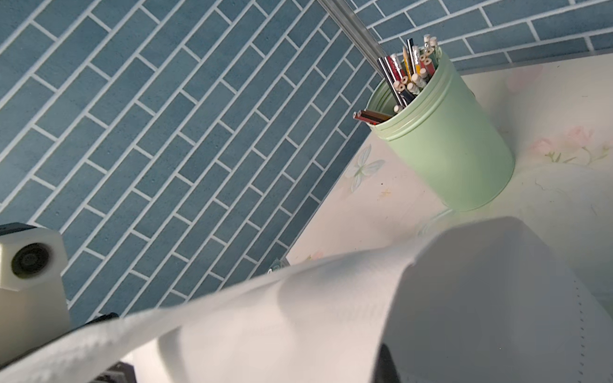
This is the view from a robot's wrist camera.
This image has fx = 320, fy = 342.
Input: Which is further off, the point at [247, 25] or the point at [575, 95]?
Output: The point at [247, 25]
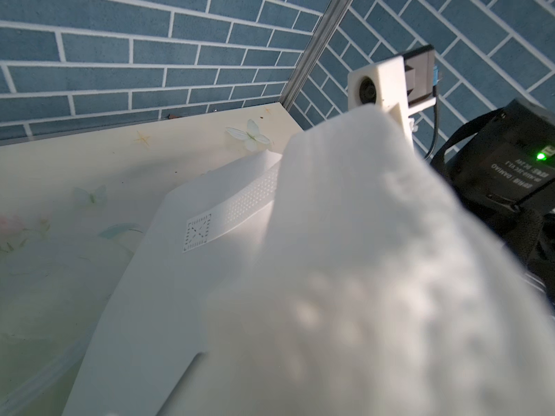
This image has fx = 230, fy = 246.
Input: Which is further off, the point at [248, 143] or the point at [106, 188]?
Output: The point at [248, 143]
